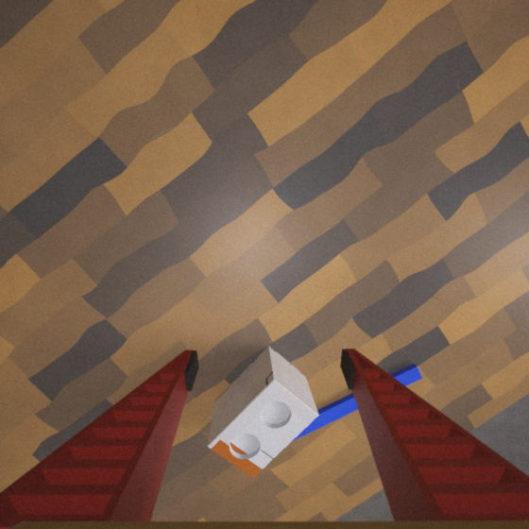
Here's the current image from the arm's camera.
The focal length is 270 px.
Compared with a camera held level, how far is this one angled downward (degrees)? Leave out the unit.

78

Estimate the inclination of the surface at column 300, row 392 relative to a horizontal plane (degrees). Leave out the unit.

90

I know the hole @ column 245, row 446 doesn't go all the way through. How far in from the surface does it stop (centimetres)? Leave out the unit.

0.4

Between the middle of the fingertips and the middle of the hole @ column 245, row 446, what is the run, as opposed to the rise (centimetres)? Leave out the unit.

8.9

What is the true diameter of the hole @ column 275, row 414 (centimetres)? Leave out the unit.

2.1

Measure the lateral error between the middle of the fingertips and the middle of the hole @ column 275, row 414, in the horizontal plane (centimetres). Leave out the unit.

6.5

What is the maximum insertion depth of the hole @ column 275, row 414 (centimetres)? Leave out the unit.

0.4

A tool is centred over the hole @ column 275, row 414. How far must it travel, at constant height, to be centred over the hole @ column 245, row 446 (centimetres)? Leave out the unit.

3.1

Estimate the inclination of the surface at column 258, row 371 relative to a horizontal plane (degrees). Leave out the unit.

90

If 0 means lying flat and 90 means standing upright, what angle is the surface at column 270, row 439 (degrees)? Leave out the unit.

0

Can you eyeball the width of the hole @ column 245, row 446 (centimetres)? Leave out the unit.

2.1

